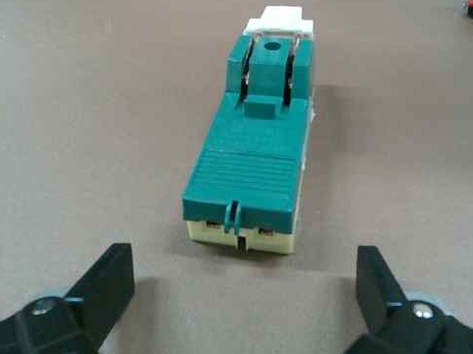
**My fingers vs the switch at pixel x=250, y=149: how far apart, left to right?**
Right by 3mm.

**how about the switch at pixel x=250, y=149, up or down from the gripper's centerline in the gripper cam?
A) up
B) down**
A

**Looking at this photo, what's the depth of the switch at pixel x=250, y=149?
A) 78mm
B) 340mm
C) 163mm
D) 38mm**
C

